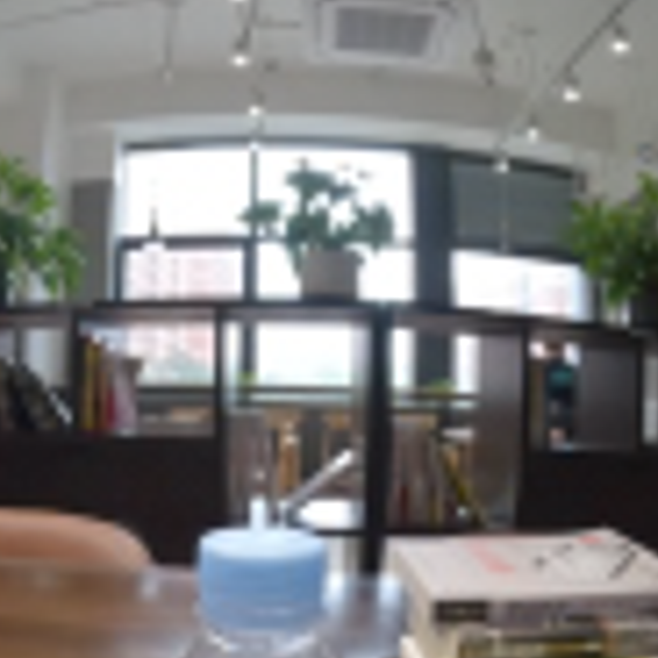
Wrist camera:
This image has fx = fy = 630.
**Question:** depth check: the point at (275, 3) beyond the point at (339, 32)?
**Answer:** yep

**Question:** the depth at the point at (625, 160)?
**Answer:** 5.73 m

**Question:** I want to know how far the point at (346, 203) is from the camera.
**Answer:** 1.80 m

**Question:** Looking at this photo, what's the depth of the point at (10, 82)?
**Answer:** 5.08 m

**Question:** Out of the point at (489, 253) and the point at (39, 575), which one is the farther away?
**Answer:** the point at (489, 253)

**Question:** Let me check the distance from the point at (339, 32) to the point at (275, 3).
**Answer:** 1.43 m

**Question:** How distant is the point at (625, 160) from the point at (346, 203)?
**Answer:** 5.17 m

